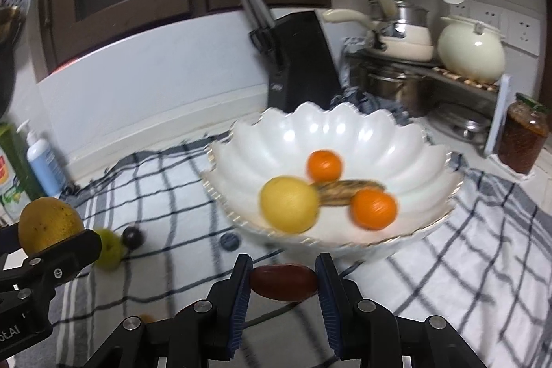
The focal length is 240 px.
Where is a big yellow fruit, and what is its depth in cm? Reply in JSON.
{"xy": [289, 201], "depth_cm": 21.5}
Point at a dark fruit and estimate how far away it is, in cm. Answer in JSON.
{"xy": [284, 282], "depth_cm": 10.5}
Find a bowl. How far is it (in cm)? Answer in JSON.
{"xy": [385, 152], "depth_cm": 33.0}
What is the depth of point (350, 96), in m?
0.49
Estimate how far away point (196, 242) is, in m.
0.26
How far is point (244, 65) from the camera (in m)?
0.49
